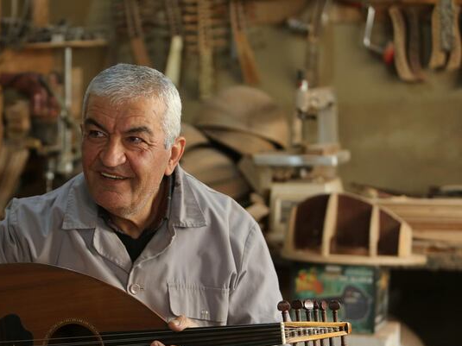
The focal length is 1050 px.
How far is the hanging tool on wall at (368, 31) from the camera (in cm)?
590.6
